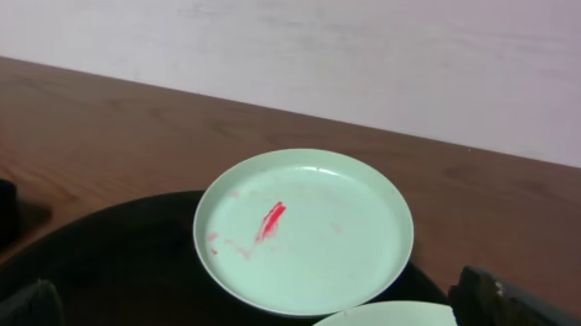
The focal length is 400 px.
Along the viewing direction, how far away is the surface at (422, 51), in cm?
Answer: 55.0 cm
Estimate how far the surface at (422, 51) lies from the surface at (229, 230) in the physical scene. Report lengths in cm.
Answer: 36.8 cm
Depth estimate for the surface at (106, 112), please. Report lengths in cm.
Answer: 59.9 cm
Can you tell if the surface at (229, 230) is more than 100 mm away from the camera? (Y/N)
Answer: Y
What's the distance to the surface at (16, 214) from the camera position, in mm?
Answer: 340 mm
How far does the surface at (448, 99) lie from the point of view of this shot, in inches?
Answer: 22.3 in
